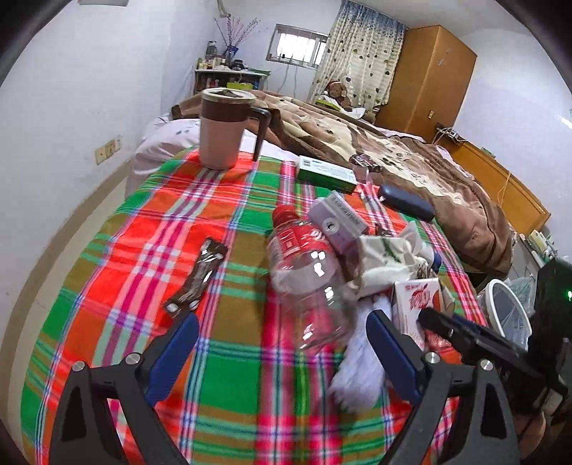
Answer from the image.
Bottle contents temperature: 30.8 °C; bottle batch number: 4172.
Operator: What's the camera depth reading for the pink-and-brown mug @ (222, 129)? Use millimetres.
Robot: Close to 294 mm.
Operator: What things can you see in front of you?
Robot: A plastic bottle, a mug, small boxes, a dark wrapper, crumpled white and lilac items, a plaid cloth, a bed, a curtain and a cabinet.
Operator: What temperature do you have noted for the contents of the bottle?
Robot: The bottle's contents are noted as being at 30.8 °C.
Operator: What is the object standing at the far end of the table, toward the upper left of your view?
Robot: It is a mug with a dark handle.
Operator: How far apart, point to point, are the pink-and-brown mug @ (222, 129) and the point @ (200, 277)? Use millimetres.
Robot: It's about 239 mm.
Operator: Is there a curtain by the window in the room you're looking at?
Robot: Yes, there is.
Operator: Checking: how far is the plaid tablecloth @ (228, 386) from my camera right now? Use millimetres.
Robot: The camera is 135 mm from the plaid tablecloth @ (228, 386).
